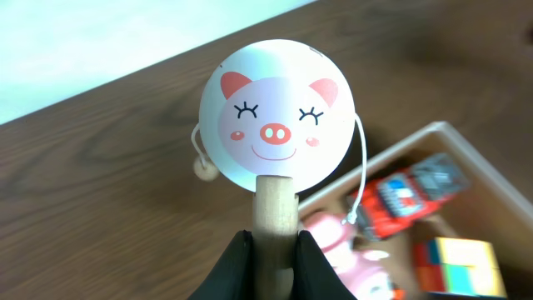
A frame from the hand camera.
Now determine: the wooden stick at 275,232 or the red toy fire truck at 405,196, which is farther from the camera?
Looks like the red toy fire truck.
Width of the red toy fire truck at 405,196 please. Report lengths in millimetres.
Somewhere near 48 millimetres.
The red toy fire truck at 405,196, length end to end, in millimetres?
It's about 112 millimetres long.
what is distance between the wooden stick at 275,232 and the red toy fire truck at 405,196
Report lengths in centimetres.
Best guess: 22.3 centimetres.
